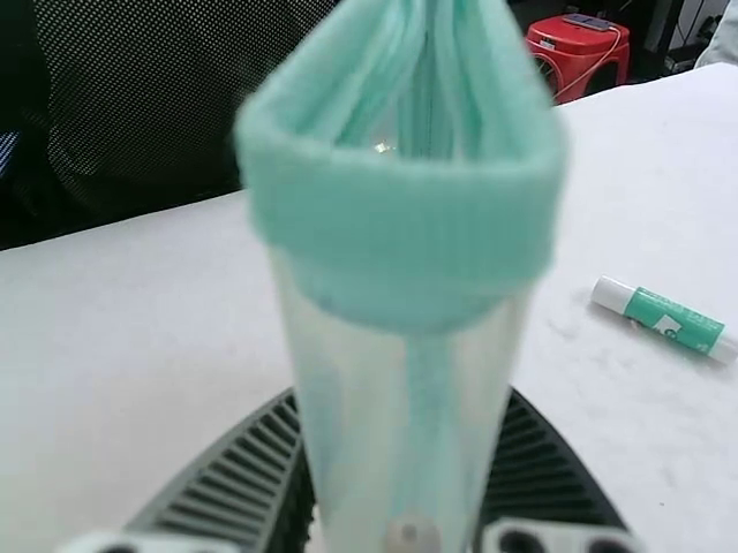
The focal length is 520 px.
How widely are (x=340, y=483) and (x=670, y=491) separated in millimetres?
178

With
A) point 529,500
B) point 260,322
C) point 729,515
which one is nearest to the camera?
point 529,500

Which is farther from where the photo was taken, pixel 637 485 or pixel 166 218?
pixel 166 218

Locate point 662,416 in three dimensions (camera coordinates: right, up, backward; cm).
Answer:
(13.5, -6.4, -24.2)

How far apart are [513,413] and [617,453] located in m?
0.155

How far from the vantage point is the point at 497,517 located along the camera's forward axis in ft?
0.273

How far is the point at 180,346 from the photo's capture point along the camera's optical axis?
1.008 feet

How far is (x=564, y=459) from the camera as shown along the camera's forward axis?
0.093 metres

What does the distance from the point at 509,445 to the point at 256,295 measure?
0.252 metres

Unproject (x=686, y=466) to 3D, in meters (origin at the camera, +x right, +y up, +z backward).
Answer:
(0.136, -0.081, -0.225)

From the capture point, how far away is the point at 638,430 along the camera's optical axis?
0.784 ft

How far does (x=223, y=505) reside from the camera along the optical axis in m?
0.085

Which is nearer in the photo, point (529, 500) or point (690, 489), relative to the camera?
point (529, 500)

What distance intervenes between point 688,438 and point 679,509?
3.5cm

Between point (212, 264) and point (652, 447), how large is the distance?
277 mm

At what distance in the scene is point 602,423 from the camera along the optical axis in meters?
0.243

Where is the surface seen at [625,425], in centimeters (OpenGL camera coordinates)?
(11.7, -6.8, -24.1)

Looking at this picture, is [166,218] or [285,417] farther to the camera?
[166,218]

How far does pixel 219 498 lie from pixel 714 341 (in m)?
0.259

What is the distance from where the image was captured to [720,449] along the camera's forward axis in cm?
22.8

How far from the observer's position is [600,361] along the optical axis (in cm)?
26.7

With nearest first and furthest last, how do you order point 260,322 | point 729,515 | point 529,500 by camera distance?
point 529,500 < point 729,515 < point 260,322

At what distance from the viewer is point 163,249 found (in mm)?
375
